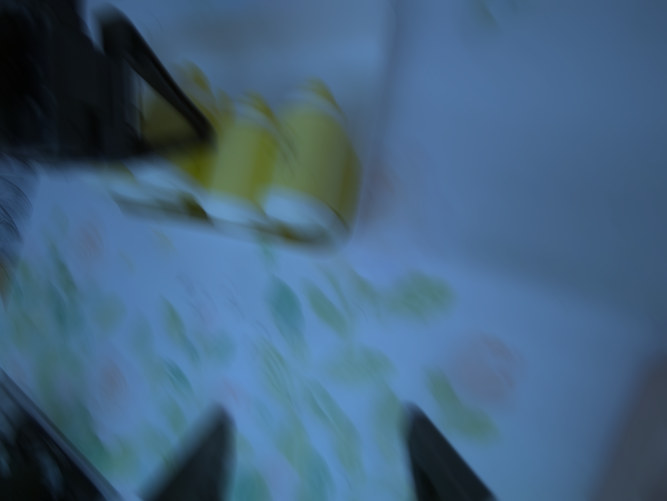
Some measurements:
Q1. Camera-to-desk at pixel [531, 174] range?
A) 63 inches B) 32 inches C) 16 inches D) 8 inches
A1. D

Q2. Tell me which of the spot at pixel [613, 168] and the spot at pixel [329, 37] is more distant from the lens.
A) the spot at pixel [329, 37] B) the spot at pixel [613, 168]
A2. A

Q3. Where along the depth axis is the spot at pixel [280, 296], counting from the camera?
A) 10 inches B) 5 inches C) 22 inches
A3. A

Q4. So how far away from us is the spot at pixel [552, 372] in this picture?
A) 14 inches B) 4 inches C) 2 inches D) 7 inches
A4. D

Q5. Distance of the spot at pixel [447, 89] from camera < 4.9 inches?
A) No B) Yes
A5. A

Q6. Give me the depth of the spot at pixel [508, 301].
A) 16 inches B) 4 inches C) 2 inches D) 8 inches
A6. D

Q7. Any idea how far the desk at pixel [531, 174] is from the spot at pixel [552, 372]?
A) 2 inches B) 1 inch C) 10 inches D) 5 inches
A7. D

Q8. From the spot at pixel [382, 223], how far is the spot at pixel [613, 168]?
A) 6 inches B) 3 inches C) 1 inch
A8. A

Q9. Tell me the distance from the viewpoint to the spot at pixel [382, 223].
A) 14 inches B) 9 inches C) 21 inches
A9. B

